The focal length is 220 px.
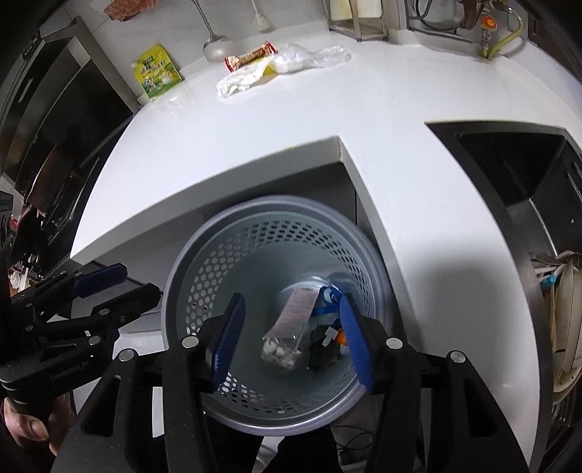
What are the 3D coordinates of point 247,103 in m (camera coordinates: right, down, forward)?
(-0.064, -0.208, 0.269)

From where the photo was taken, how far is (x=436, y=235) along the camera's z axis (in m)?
0.131

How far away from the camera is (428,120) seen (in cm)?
17.6

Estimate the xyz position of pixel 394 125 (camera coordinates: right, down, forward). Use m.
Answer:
(0.102, -0.122, 0.182)

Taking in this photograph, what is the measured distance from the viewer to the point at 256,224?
294mm

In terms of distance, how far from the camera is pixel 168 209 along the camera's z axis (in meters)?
0.239

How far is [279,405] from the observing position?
0.221m

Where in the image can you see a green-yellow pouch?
(156, 71)

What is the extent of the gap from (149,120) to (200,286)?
0.436 m

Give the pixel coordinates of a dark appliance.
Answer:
(54, 108)

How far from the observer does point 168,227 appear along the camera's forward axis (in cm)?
29.9

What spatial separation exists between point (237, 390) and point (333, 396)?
0.442 ft

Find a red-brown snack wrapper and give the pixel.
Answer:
(249, 56)

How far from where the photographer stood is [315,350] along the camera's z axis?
0.390 metres

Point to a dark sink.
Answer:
[516, 170]

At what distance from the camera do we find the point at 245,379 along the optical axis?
28.2cm

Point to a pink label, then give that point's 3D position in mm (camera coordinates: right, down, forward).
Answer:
[291, 323], at (-1, 132, 376)

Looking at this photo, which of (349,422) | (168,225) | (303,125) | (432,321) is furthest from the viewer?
(349,422)

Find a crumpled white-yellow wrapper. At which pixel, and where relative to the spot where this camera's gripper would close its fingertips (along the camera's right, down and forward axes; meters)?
[241,80], offset (-0.084, -0.313, 0.156)

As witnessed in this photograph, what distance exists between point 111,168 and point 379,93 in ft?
1.695

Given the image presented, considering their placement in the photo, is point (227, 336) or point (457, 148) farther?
point (457, 148)

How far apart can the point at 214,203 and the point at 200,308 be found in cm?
15.2

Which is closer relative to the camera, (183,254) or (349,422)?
(183,254)
